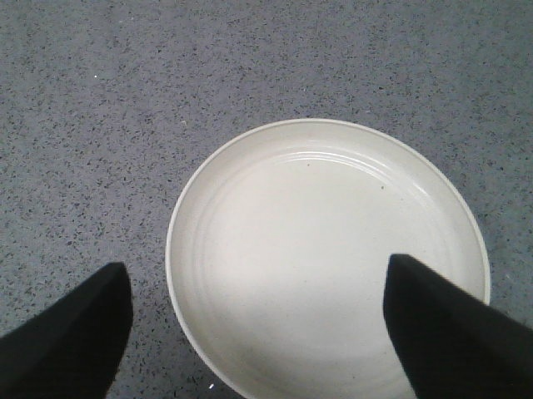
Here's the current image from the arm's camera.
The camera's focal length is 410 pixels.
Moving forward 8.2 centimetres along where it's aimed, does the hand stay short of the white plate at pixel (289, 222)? Yes.
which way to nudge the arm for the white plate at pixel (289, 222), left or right Right.
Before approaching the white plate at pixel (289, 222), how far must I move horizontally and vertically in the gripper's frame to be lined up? 2.6 centimetres right; 6.0 centimetres down.
